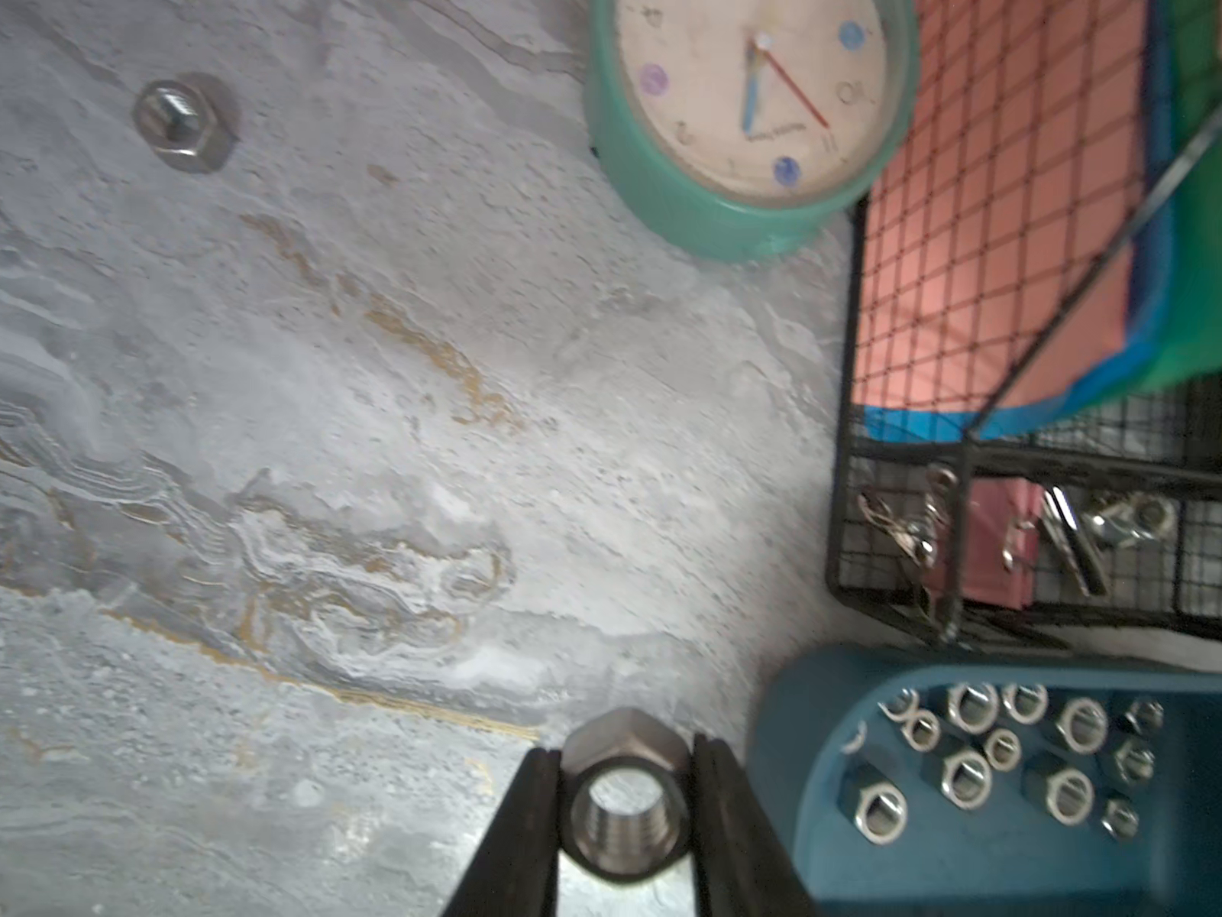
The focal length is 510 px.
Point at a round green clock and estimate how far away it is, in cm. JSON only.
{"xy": [747, 103], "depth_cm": 18.6}
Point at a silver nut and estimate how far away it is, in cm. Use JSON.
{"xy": [182, 128], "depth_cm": 18.3}
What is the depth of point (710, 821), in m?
0.073
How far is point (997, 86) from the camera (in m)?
0.157
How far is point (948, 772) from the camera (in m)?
0.221
